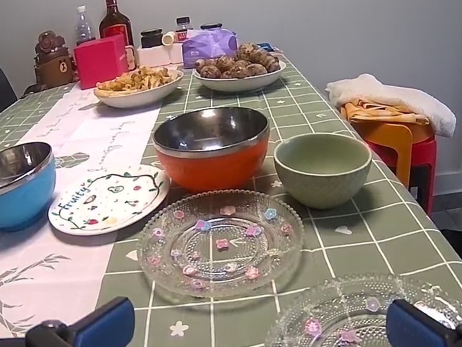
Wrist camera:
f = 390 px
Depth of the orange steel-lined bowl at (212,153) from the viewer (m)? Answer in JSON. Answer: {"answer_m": 0.374}
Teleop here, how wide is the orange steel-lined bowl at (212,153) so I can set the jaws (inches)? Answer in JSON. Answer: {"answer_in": 4.6}
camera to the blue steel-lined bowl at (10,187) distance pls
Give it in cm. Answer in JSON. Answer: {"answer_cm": 35.4}
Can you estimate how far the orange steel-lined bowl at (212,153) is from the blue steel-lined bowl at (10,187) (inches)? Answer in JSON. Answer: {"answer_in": 8.8}
